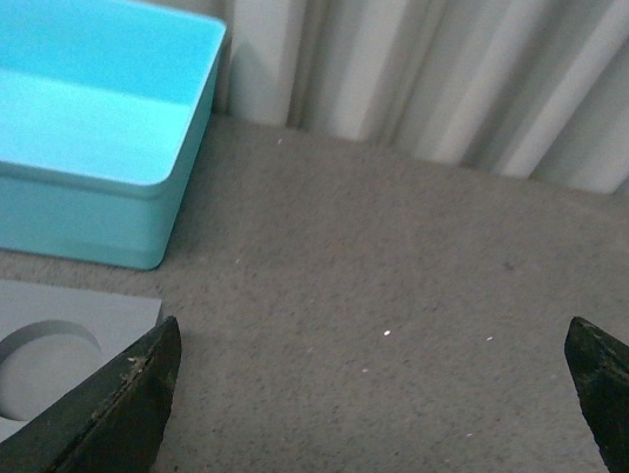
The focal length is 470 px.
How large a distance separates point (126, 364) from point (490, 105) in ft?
1.701

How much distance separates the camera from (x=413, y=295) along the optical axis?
40.3 cm

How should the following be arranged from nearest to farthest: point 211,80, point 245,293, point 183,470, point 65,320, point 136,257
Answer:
1. point 65,320
2. point 183,470
3. point 136,257
4. point 245,293
5. point 211,80

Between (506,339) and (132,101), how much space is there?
43.5cm

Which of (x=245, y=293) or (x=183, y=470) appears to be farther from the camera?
(x=245, y=293)

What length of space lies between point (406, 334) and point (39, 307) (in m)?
0.254

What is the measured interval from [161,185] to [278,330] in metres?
0.136

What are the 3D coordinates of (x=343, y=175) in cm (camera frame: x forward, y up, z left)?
(49.1, 6.4, -3.1)

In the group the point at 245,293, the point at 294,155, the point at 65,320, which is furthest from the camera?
the point at 294,155

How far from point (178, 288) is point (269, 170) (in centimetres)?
16.7

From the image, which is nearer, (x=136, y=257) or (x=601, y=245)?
(x=136, y=257)

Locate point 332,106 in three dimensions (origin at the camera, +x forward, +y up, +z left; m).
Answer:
(0.536, 0.150, -0.021)

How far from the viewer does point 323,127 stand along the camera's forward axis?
0.559 meters

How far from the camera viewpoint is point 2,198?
0.299m

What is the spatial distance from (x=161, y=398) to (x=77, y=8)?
0.466m

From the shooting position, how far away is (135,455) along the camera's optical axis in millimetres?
82

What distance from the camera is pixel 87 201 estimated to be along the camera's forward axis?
297 millimetres

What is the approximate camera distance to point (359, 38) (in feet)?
1.542

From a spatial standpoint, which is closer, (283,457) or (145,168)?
(283,457)

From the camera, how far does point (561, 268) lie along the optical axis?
0.471 m

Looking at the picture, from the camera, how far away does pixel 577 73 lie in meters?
0.478

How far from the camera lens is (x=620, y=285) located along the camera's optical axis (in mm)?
474

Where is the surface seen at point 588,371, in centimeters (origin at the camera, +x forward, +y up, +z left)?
(9.1, -2.7, -5.4)
